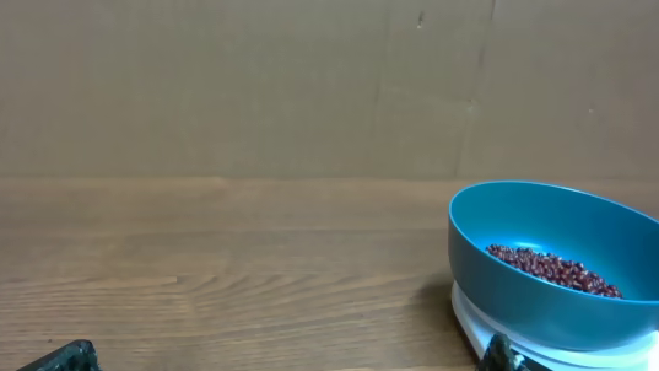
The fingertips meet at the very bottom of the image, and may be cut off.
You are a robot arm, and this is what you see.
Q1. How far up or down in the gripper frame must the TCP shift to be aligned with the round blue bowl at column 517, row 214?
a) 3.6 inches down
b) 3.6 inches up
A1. a)

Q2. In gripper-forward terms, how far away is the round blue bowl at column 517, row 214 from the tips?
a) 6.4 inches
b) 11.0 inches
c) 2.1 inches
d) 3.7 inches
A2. b)

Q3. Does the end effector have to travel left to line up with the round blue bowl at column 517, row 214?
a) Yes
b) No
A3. b)

